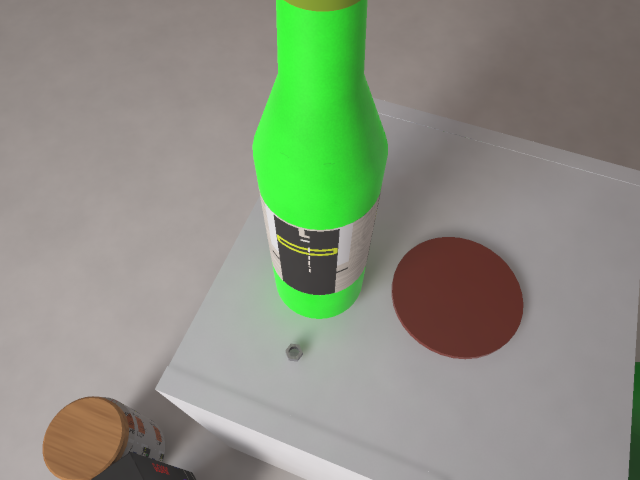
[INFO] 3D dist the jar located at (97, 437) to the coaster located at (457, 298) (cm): 33.9
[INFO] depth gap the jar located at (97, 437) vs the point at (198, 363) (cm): 12.7
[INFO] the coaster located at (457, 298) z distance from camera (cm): 32.3
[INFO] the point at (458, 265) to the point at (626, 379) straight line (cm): 12.2
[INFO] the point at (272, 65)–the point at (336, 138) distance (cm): 73.3
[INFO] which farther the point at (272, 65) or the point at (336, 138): point at (272, 65)
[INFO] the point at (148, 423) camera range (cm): 51.0
